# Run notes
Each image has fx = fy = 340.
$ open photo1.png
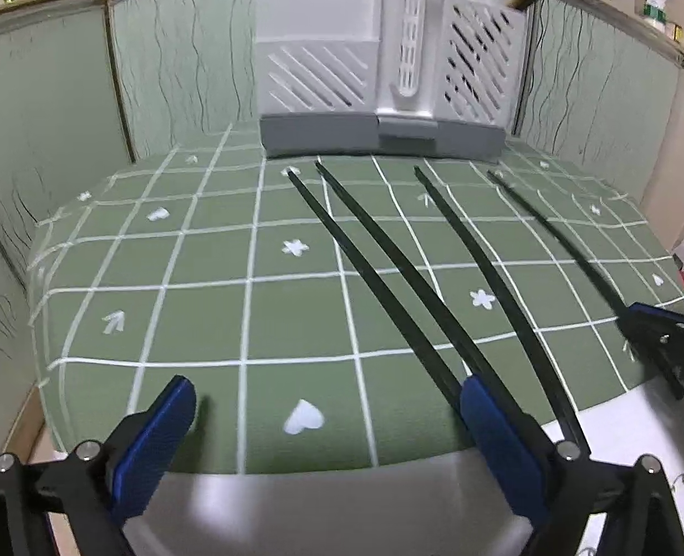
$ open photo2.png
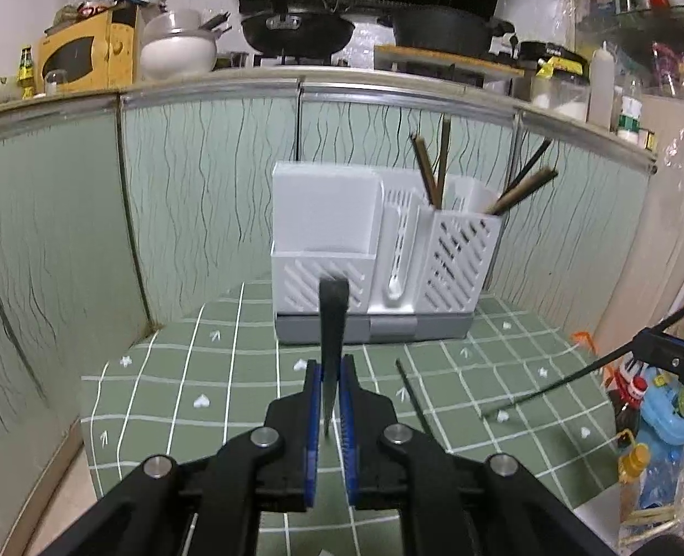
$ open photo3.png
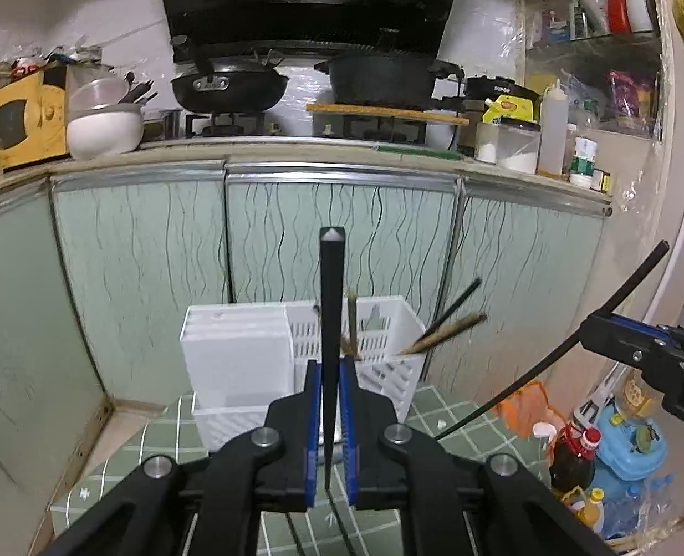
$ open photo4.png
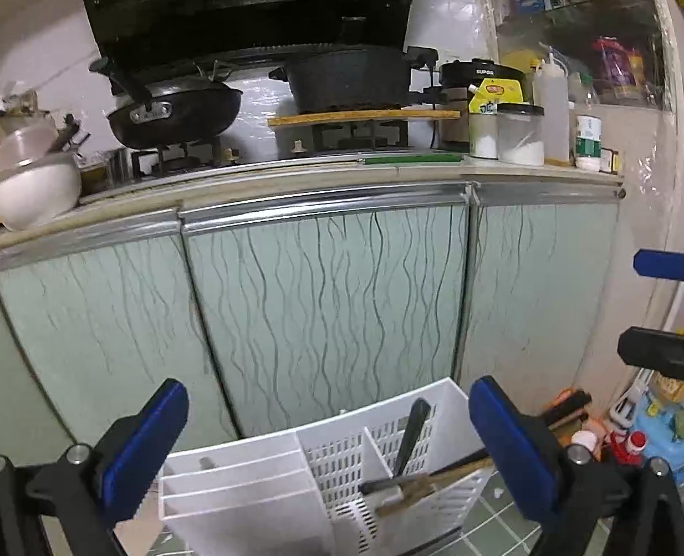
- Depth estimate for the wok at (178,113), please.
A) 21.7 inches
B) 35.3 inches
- A
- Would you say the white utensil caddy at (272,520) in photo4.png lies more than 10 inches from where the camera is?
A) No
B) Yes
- A
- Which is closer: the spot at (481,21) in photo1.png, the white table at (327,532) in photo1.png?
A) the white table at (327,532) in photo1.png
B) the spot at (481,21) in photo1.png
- A
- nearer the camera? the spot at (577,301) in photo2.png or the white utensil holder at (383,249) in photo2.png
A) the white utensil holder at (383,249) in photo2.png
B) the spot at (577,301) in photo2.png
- A
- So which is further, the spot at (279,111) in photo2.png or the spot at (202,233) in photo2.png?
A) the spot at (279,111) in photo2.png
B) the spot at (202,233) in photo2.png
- B
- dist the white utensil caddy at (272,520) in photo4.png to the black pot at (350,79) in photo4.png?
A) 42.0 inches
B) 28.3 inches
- B
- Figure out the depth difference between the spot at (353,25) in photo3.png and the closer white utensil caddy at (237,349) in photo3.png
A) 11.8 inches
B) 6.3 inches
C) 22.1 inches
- C
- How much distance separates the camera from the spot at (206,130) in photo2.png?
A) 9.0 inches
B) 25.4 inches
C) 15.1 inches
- B
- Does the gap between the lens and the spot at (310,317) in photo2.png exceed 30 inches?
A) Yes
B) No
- B
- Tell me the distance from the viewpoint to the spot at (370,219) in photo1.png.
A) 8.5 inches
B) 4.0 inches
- A
